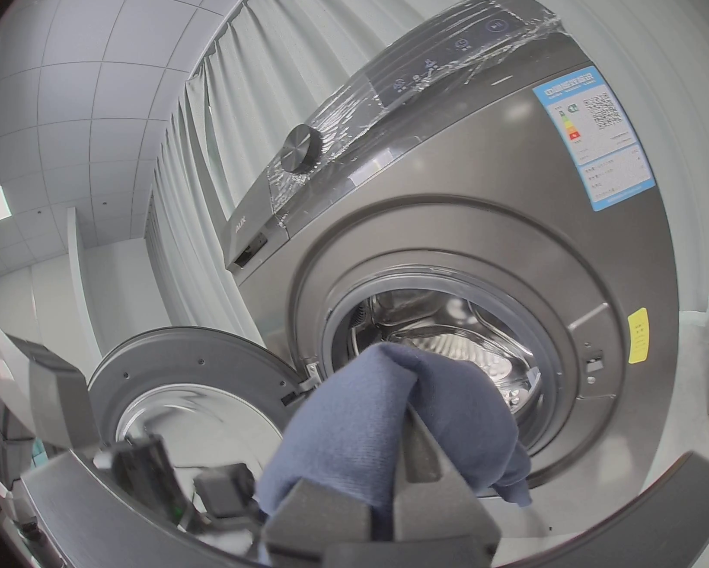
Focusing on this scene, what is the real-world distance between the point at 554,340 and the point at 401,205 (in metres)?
0.20

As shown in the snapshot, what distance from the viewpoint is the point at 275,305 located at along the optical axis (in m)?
0.37

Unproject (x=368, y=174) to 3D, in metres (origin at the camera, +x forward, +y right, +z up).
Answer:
(0.207, 0.013, 0.108)

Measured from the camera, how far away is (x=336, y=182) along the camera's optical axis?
0.23 m

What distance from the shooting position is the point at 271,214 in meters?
0.29

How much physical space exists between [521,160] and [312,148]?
20.5cm

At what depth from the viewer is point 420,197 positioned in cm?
19.0

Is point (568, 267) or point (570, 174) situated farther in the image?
point (568, 267)

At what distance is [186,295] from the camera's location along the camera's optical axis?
1816 millimetres

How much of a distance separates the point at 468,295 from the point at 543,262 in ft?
0.24

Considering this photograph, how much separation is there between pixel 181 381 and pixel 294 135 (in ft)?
1.23

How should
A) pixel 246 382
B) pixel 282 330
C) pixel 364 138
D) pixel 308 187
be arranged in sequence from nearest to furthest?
1. pixel 364 138
2. pixel 308 187
3. pixel 246 382
4. pixel 282 330

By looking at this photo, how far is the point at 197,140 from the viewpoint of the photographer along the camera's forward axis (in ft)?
4.08

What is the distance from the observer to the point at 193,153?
4.028ft

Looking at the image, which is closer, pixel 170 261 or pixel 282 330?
pixel 282 330

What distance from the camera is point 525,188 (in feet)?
0.45

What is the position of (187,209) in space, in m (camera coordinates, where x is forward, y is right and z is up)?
(1.426, -1.265, 0.543)

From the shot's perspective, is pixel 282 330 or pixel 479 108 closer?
pixel 479 108

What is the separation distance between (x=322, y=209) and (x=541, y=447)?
0.39 meters

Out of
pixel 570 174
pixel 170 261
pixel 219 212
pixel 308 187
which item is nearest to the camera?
pixel 570 174

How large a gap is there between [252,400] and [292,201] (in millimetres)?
297

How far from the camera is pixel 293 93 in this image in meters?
0.86

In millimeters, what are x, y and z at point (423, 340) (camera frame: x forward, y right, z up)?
(581, 185, -156)
